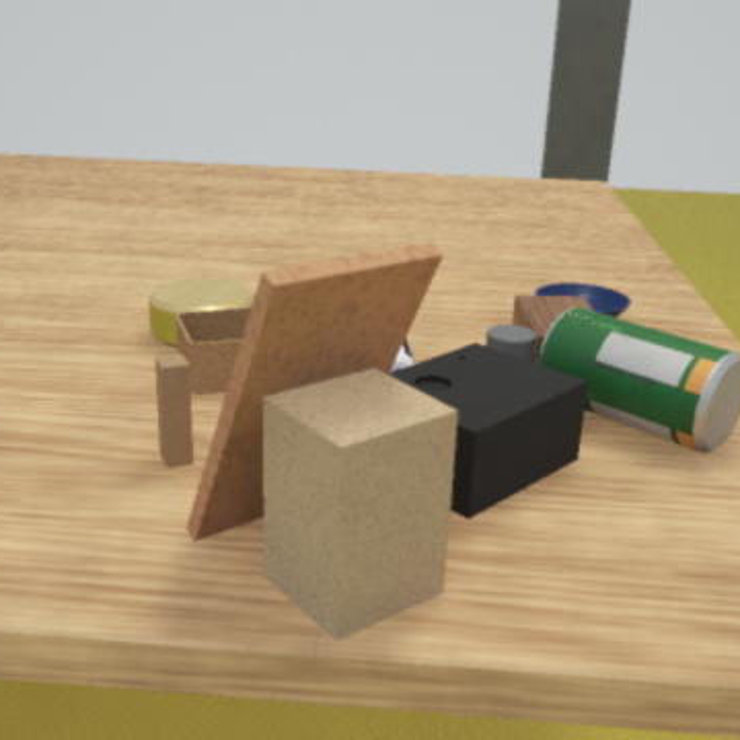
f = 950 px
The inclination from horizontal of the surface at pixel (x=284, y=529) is 90 degrees.
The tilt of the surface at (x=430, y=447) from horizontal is 90 degrees.
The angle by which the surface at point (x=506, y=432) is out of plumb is 1 degree.
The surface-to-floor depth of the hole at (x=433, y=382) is 4 millimeters.
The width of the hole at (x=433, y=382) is 22 millimeters.
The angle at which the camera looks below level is 22 degrees.
